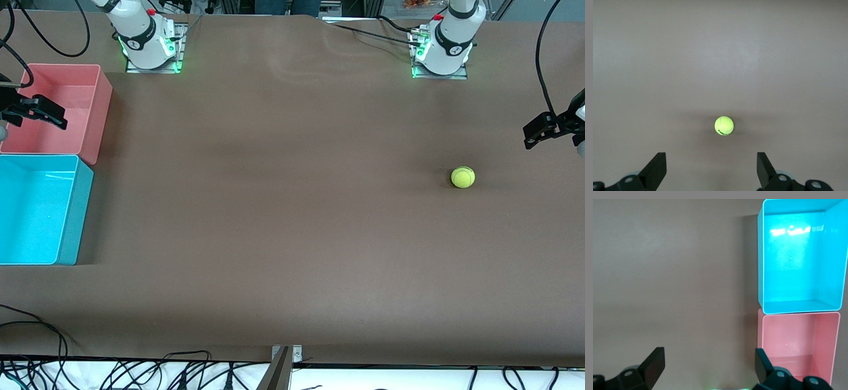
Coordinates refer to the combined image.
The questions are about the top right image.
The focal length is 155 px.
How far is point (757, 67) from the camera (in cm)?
54.0
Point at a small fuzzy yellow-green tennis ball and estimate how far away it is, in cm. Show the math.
Position in the image: (724, 125)
Edges: (714, 125), (734, 125)
Span in pixels = 734 - 714 = 20 px
Physical span ≈ 6.6 cm
Depth = focal length × physical span / span in pixels = 155 × 6.6 / 20 = 51.1 cm
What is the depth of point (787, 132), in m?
0.560
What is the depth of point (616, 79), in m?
0.586
